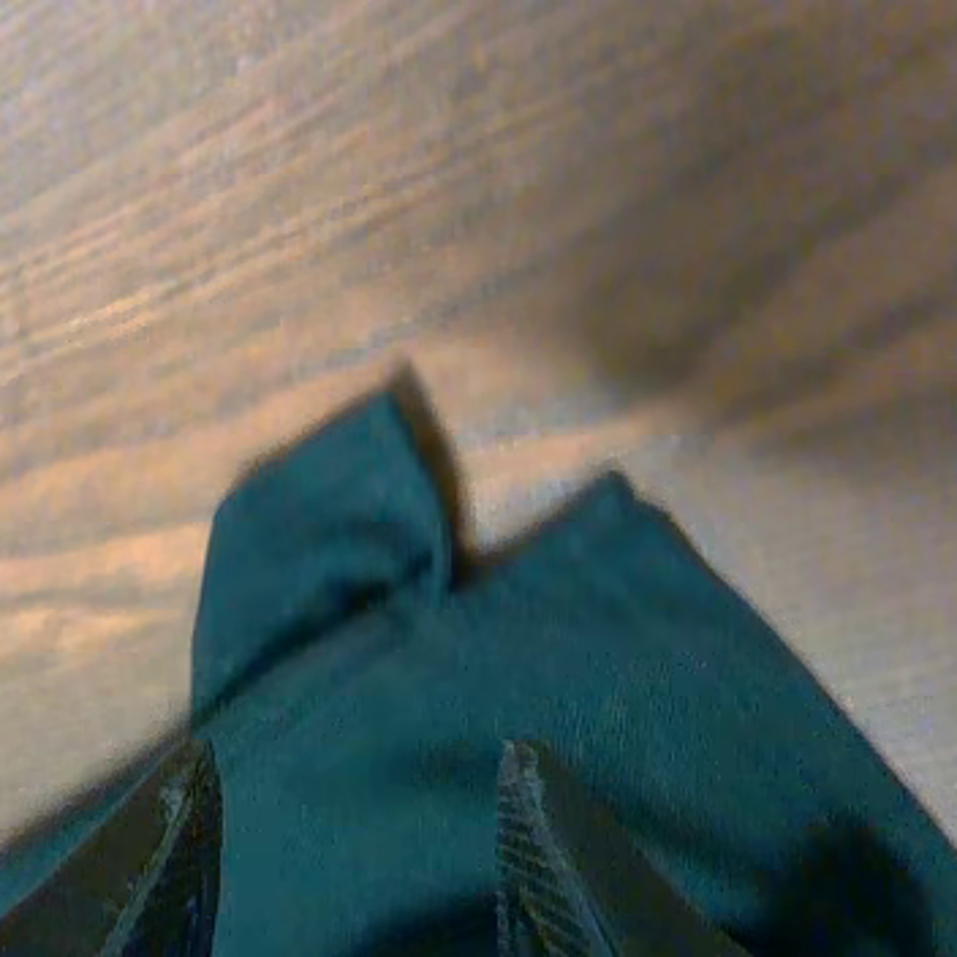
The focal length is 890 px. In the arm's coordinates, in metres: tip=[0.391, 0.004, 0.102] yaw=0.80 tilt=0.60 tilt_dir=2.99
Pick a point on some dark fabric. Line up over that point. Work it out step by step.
Dark fabric: at (376, 667)
Going straight down, the gripper lands at: (542, 665)
Gap right in the picture ≈ -0.040 m
Gap up in the picture ≈ -0.003 m
Picture right, in the arm's axes = (cos(yaw), sin(yaw)) = (cos(0.80), sin(0.80)) = (0.697, 0.717)
Picture up, in the arm's axes = (-sin(yaw), cos(yaw)) = (-0.717, 0.697)
Move = gap right · picture right + gap up · picture up = -0.040 · (0.697, 0.717) + (-0.003) · (-0.717, 0.697) = (-0.026, -0.031) m
New position = tip + move = (0.391, 0.004) + (-0.026, -0.031) = (0.365, -0.027) m
Length of the move = √((-0.026)² + (-0.031)²) = 0.040 m
Already lined up (within 0.02 m)? 0.040 ≥ 0.02, so no
